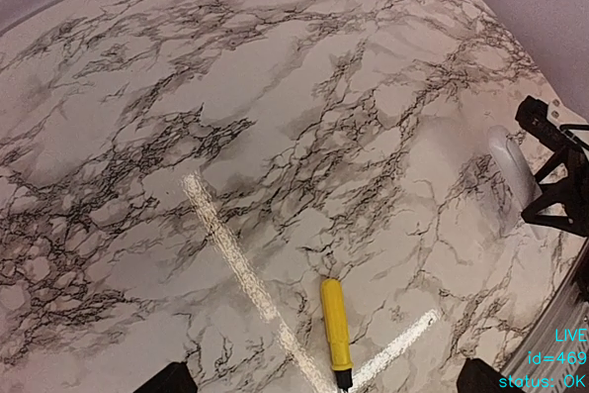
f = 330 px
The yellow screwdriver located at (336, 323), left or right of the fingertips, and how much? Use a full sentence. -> Taken left-right from the claw, the yellow screwdriver located at (336, 323) is located 1.0 cm to the right.
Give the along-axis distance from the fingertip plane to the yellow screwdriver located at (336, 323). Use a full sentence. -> Only counting the approach direction, the yellow screwdriver located at (336, 323) is forward of the fingertip plane by 15.0 cm.
